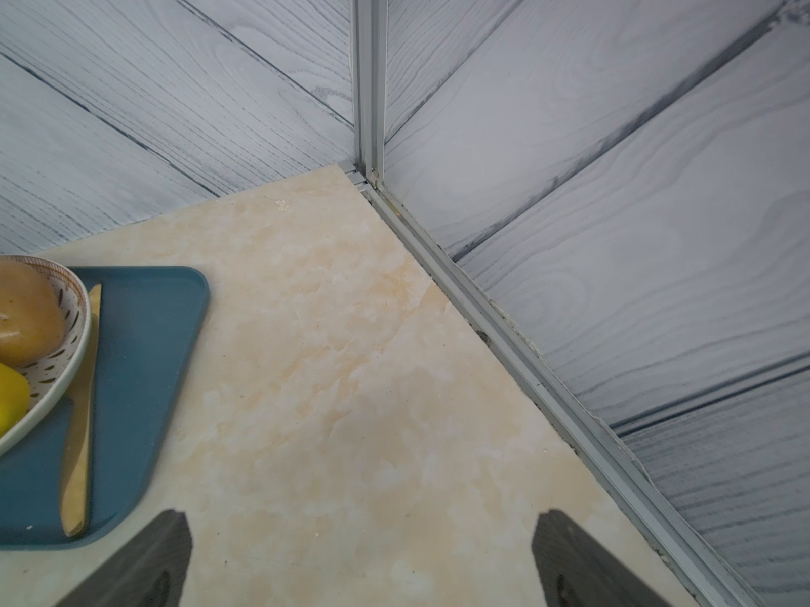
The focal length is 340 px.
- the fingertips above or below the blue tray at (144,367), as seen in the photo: below
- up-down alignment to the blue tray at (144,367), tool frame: down: 7.0 centimetres
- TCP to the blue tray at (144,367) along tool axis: 16.6 centimetres
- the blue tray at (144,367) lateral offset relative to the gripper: left: 18.7 centimetres
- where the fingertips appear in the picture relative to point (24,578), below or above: above
